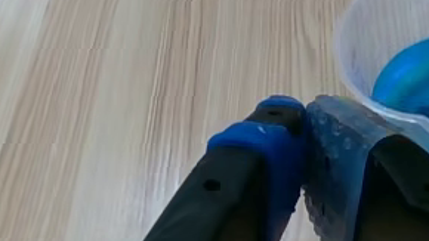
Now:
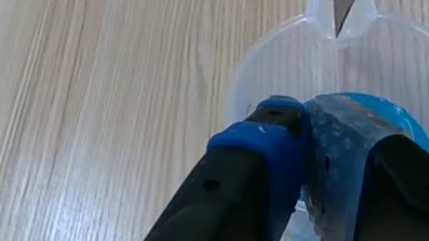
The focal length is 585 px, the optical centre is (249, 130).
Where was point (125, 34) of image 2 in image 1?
[238, 21]
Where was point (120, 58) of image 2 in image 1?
[236, 41]
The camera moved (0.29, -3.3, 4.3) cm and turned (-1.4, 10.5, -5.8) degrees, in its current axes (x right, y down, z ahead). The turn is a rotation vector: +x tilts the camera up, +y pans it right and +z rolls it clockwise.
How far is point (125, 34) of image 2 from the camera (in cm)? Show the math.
In image 1: (238, 21)
Lens distortion: small
Corrected for the turn = (238, 21) rotated by (1.4, -10.5, 5.8) degrees = (141, -2)
Shift in y = -2 - 34 = -36 px
Pixels from centre = -2 - 130 = -132 px
Depth = (focal length * move down - pixels from centre * move ahead) / shift = (585 * (-3.3) - (-132) * 4.3) / (-36) = (-1930.5 - (-567.6)) / (-36) = -1362.9 / (-36) = 37.9 cm
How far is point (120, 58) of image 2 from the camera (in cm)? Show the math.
In image 1: (236, 41)
Lens distortion: small
Corrected for the turn = (236, 41) rotated by (1.4, -10.5, 5.8) degrees = (137, 18)
Shift in y = 18 - 58 = -40 px
Pixels from centre = 18 - 130 = -112 px
Depth = (focal length * move down - pixels from centre * move ahead) / shift = (585 * (-3.3) - (-112) * 4.3) / (-40) = (-1930.5 - (-481.6)) / (-40) = -1448.9 / (-40) = 36.2 cm
